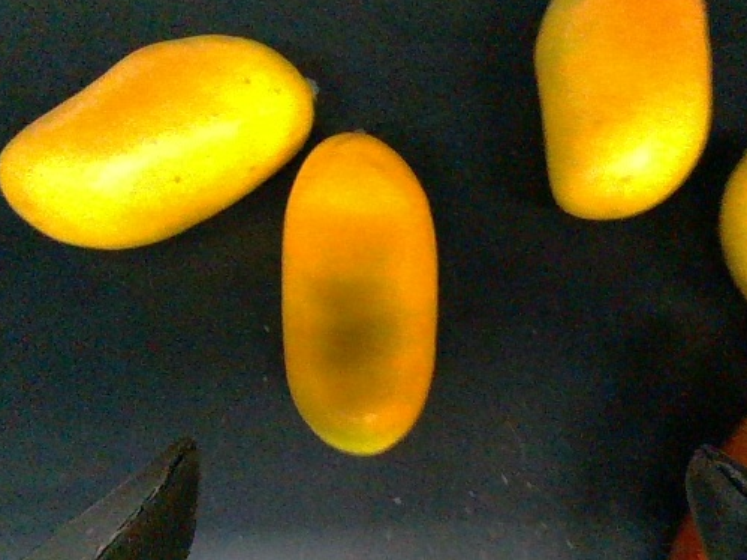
The mango near 195,117 lies at roughly 203 mm from the camera.
The lateral move that lines the hand up with the mango near 195,117 is 76 mm left.
To bring the jaws onto the mango near 195,117 vertically in the wrist view, the gripper should travel 31 mm up.
